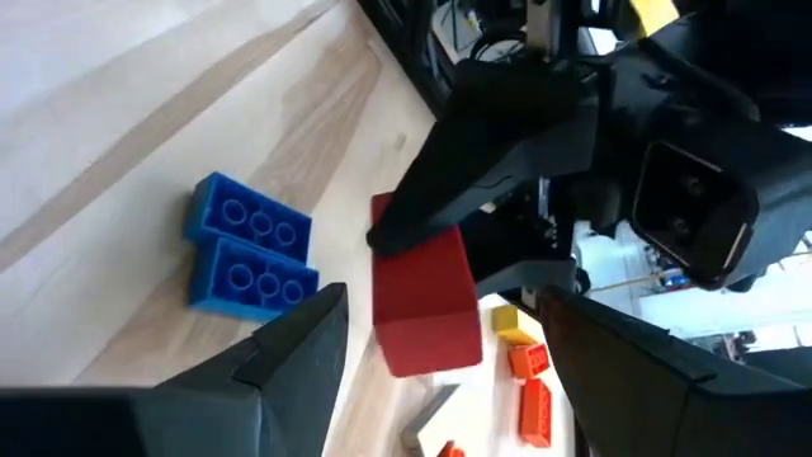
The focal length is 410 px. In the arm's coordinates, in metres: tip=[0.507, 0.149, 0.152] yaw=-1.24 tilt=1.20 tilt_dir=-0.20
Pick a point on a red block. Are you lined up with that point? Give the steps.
Red block: pixel (424, 291)
Where the gripper would land if it went straight down: (409, 311)
Offset right in the image ≈ 0.004 m
Offset up in the image ≈ 0.007 m
Image right, in the arm's axes = (cos(yaw), sin(yaw)) = (cos(-1.24), sin(-1.24)) = (0.325, -0.946)
Image up, in the arm's axes = (-sin(yaw), cos(yaw)) = (0.946, 0.325)
Move = offset right × image right + offset up × image up = 0.004 × (0.325, -0.946) + 0.007 × (0.946, 0.325) = (0.008, -0.002) m
New position = tip + move = (0.507, 0.149) + (0.008, -0.002) = (0.515, 0.147) m
Length of the move = √(0.008² + (-0.002)²) = 0.008 m
Lined up (within 0.02 m)? 0.008 < 0.02, so yes
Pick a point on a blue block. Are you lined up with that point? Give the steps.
Blue block: pixel (232, 213)
Where the gripper would land if it went straight down: (409, 311)
Offset right in the image ≈ -0.005 m
Offset up in the image ≈ 0.079 m
Image right, in the arm's axes = (cos(yaw), sin(yaw)) = (cos(-1.24), sin(-1.24)) = (0.325, -0.946)
Image up, in the arm's axes = (-sin(yaw), cos(yaw)) = (0.946, 0.325)
Move = offset right × image right + offset up × image up = -0.005 × (0.325, -0.946) + 0.079 × (0.946, 0.325) = (0.073, 0.030) m
New position = tip + move = (0.507, 0.149) + (0.073, 0.030) = (0.580, 0.179) m
Length of the move = √(0.073² + 0.030²) = 0.079 m
Lined up (within 0.02 m)? 0.079 ≥ 0.02, so no
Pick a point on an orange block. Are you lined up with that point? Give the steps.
Orange block: pixel (528, 356)
Where the gripper would land if it went straight down: (409, 311)
Offset right in the image ≈ 0.359 m
Offset up in the image ≈ 0.087 m, ignoring height (the point only appears below the landing spot because of the viewpoint)
Image right, in the arm's axes = (cos(yaw), sin(yaw)) = (cos(-1.24), sin(-1.24)) = (0.325, -0.946)
Image up, in the arm's axes = (-sin(yaw), cos(yaw)) = (0.946, 0.325)
Move = offset right × image right + offset up × image up = 0.359 × (0.325, -0.946) + 0.087 × (0.946, 0.325) = (0.199, -0.311) m
New position = tip + move = (0.507, 0.149) + (0.199, -0.311) = (0.706, -0.162) m
Length of the move = √(0.199² + (-0.311)²) = 0.369 m
Lined up (within 0.02 m)? 0.369 ≥ 0.02, so no
